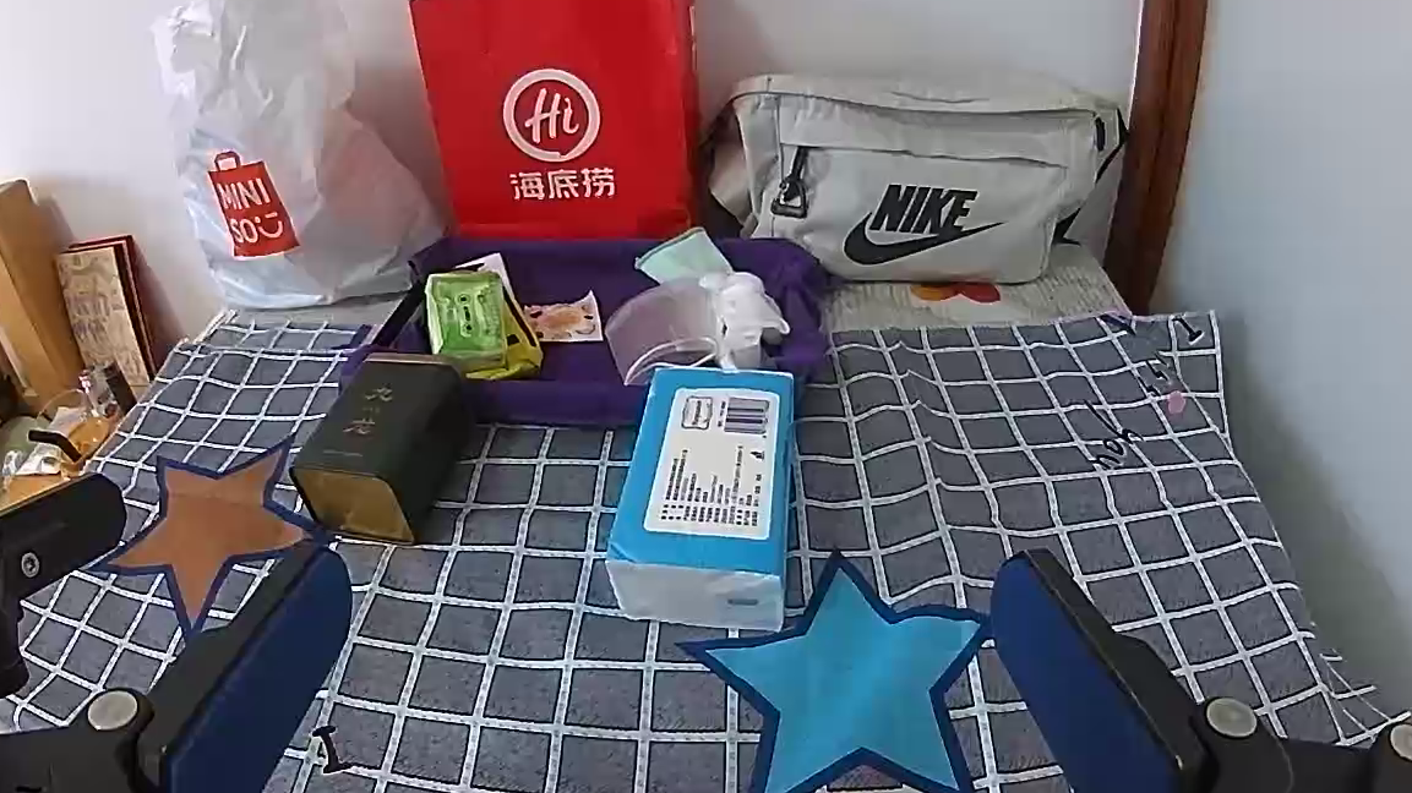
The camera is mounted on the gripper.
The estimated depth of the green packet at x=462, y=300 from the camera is 54.9 centimetres.
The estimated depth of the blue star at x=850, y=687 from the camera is 34.2 centimetres.
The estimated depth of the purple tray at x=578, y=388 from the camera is 50.9 centimetres.
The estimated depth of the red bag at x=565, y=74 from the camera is 60.0 centimetres.
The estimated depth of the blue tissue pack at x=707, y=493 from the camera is 39.2 centimetres.
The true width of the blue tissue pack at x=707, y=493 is 8.9 centimetres.
